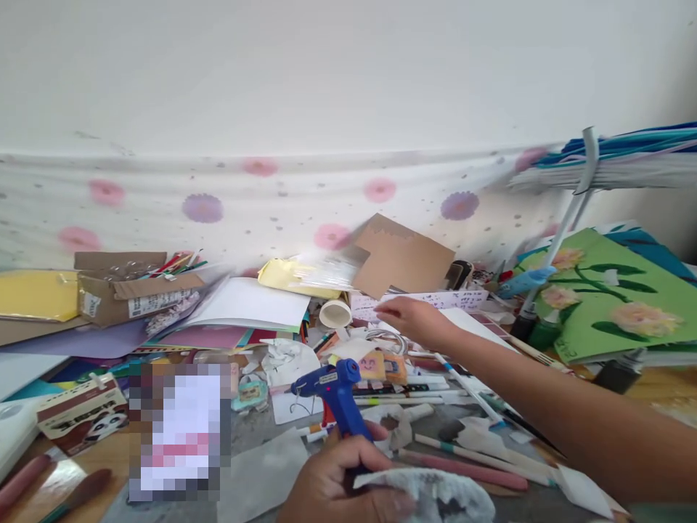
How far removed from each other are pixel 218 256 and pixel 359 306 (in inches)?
15.65

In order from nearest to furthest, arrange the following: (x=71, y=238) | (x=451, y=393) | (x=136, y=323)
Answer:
(x=451, y=393), (x=136, y=323), (x=71, y=238)

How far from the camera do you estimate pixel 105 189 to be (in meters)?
0.463

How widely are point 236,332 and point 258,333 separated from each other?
44 mm

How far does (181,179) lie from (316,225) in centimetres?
32.5

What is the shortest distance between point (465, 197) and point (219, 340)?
2.285 feet

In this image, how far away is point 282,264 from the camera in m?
0.498

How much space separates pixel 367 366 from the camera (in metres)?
0.349

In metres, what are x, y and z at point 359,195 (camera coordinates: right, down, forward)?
(0.025, -0.209, 0.542)

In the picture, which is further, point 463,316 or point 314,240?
point 314,240

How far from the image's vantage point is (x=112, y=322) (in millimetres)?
394

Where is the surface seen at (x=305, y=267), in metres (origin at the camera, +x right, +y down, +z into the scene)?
(-0.101, 0.017, 0.517)

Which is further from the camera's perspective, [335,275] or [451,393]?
[335,275]

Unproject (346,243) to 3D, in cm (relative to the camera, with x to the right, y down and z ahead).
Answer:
(-0.7, -6.3, 59.3)

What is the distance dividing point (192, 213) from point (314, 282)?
0.368m

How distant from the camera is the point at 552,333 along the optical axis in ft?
1.502

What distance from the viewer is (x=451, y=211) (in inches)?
23.13

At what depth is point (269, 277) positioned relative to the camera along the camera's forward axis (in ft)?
1.604

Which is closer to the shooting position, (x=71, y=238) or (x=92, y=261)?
(x=92, y=261)

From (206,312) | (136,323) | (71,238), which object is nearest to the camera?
(206,312)

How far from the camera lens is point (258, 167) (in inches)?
18.33

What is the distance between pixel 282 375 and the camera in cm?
34.8

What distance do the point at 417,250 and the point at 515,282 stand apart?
0.705 ft
